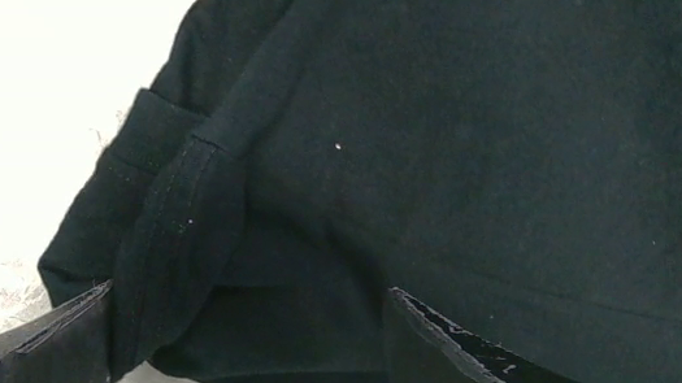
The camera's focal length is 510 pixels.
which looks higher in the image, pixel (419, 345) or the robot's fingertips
the robot's fingertips

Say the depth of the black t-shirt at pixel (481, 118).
about 166 mm

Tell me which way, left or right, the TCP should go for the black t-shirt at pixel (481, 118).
right

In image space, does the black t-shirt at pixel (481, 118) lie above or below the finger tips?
above

